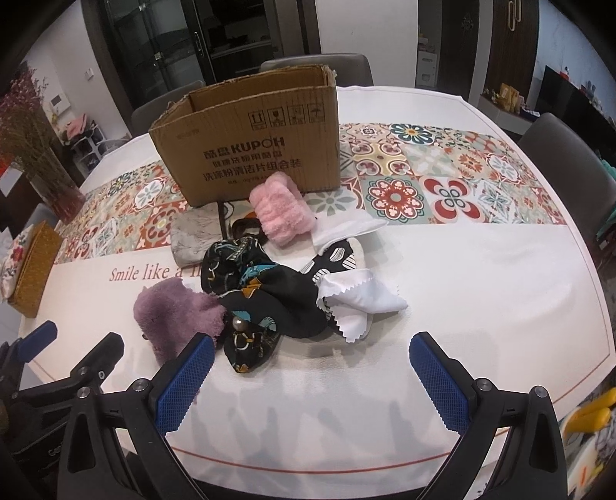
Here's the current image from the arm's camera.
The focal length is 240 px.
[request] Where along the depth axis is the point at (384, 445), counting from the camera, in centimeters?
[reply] 16.0
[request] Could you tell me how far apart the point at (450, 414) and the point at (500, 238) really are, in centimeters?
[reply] 30.1
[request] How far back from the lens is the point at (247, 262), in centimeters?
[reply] 23.5
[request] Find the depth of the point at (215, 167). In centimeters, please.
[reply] 27.4
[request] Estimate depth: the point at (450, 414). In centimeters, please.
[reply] 6.4
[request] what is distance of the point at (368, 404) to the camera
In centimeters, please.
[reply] 18.4
